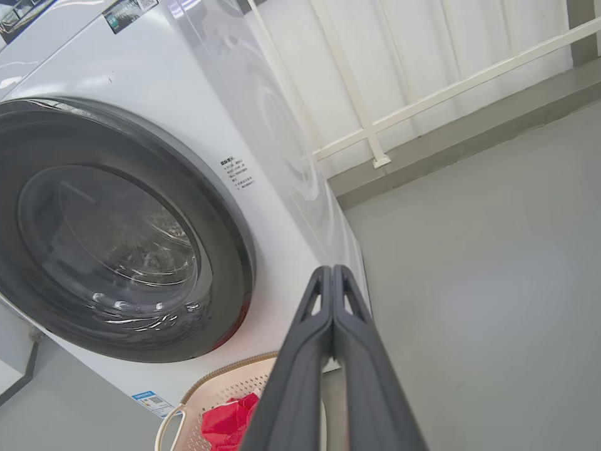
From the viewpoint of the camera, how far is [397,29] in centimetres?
123.2

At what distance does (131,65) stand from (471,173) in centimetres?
106.9

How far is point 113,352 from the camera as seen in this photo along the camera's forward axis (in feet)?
1.998

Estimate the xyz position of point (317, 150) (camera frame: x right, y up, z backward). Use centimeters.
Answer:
(7.2, 33.1, -138.7)

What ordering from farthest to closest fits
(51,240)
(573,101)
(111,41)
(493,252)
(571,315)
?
(573,101), (493,252), (51,240), (571,315), (111,41)

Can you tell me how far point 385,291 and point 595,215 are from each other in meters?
0.524

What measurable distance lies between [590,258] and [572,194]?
252 millimetres

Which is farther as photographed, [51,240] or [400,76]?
[400,76]

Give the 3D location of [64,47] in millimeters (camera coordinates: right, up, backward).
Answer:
(-286, 215, -397)

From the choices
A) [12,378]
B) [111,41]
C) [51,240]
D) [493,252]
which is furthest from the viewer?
[12,378]

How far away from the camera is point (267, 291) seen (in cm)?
54.9

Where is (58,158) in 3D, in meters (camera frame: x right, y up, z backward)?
(-0.332, 0.091, -0.445)

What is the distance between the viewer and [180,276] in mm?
593

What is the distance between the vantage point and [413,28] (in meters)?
1.226

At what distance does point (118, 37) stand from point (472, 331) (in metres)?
0.736

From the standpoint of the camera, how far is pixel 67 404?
1165 millimetres

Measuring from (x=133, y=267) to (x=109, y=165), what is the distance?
0.237 metres

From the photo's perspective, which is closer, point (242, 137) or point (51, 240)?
point (242, 137)

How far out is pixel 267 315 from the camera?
0.576 meters

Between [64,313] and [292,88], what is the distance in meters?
1.123

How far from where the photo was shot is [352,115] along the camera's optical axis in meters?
1.369

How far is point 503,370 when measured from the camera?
0.491 meters

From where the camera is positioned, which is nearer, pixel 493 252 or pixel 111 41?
pixel 111 41
